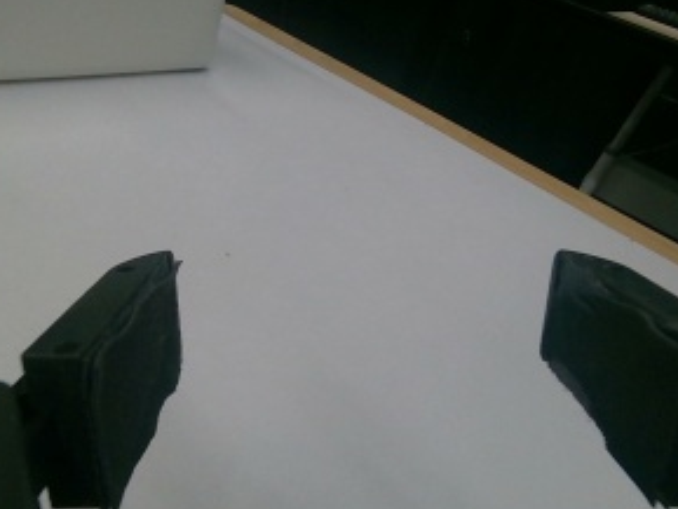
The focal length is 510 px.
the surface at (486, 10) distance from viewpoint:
1.492 m
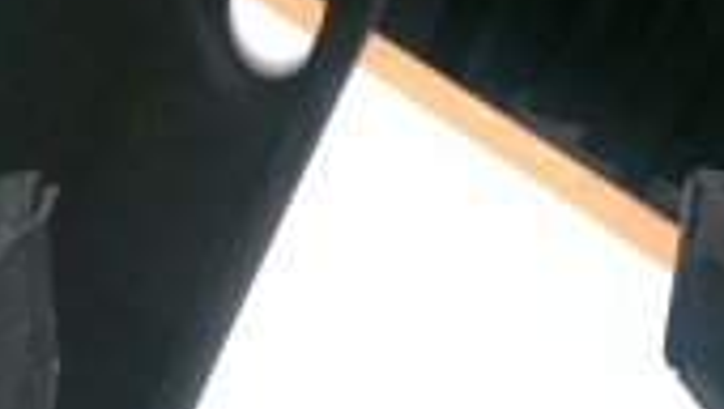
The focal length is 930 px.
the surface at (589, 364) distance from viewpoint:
0.377 m
